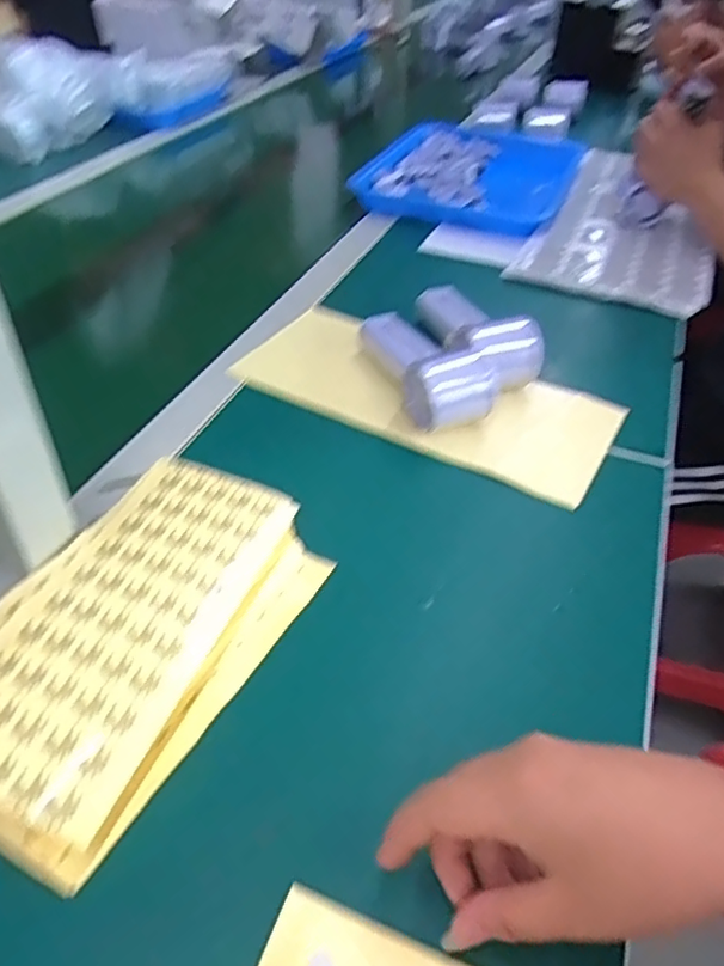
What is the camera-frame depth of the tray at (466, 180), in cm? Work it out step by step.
Opposite edges: (354, 173), (563, 204)
Actual size parallel to the image plane ≈ 29.9 cm
Apparent size = √((563 - 354)² + (204 - 173)²) = 211 px
Focal length ≈ 710 px
Depth = focal length · actual size / apparent size = 710 · 29.9 / 211 = 100.6 cm
